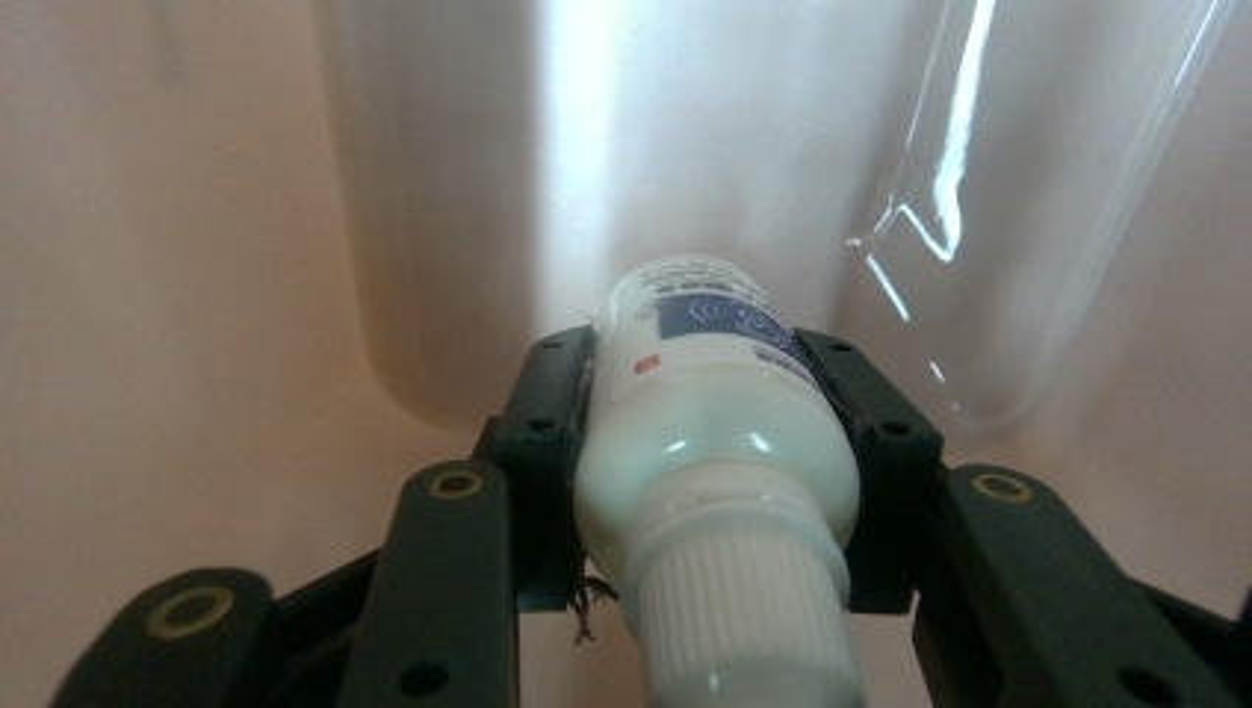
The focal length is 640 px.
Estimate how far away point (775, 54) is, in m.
0.102
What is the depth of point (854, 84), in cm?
10.4
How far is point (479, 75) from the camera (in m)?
0.105
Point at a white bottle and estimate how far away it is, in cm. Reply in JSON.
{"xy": [716, 485], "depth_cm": 6.6}
